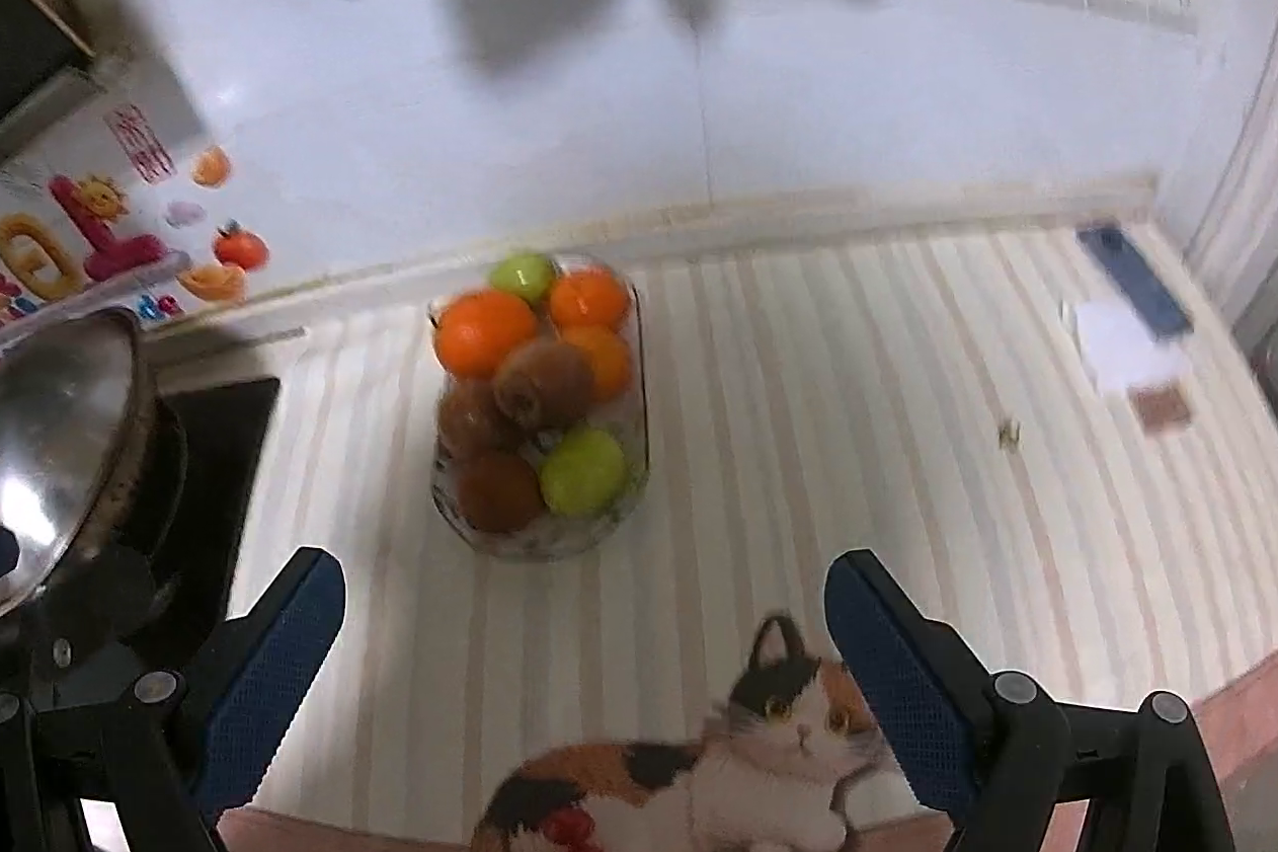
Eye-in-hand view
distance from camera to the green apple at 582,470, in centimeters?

Looks like 39.8 cm.

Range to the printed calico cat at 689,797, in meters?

Maybe 0.311 m.

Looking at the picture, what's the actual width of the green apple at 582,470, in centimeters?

About 6.2 cm across.

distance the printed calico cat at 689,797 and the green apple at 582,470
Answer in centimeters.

It comes to 22.0 cm.

